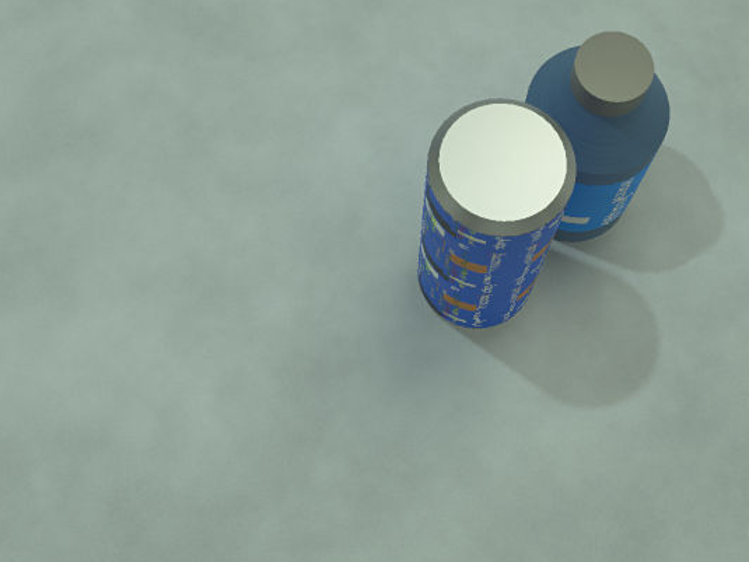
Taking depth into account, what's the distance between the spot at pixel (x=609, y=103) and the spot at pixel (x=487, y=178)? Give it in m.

0.063 m

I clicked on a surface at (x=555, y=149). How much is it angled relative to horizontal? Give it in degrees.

1 degree

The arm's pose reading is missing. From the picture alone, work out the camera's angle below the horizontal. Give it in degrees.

73 degrees

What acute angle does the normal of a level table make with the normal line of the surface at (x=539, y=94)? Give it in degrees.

55 degrees

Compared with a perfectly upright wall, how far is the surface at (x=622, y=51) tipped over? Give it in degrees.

90 degrees

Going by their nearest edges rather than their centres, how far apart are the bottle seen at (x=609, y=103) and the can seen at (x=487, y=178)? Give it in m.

0.008 m

